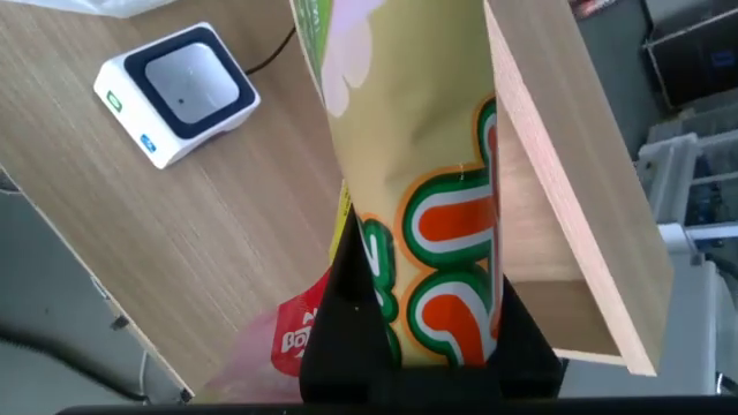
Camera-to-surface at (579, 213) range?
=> 37.1 centimetres
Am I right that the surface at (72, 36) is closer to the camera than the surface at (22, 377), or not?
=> Yes
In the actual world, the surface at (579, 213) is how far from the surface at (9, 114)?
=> 52.2 centimetres
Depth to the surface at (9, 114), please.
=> 31.2 centimetres
